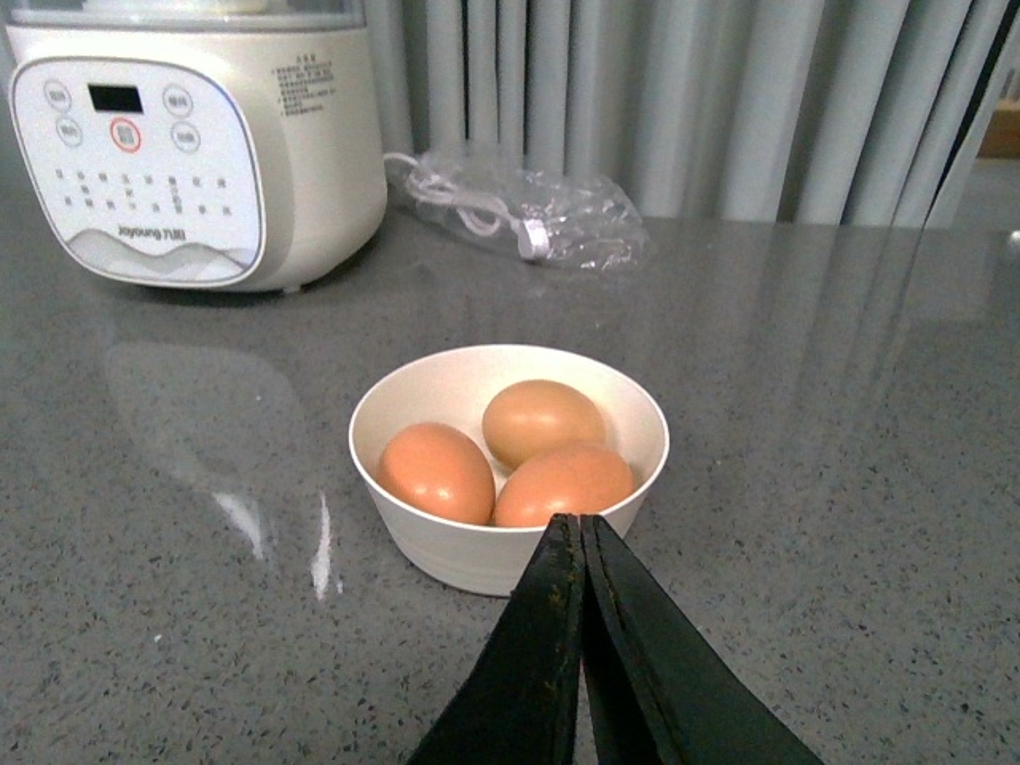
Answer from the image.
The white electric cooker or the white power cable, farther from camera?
the white power cable
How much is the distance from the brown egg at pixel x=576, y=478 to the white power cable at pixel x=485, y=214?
15.1 in
